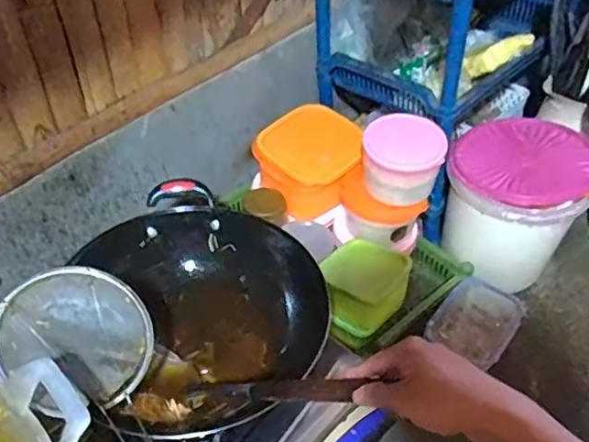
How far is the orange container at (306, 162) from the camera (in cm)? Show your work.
Edge pixels: (307, 104), (307, 221)
Actual size ~ 18.1 cm
Size in the image = 221 - 104 = 117 px
Focal length ~ 610 px
Depth = focal length * actual size / size in the image = 610 * 18.1 / 117 = 94.4 cm
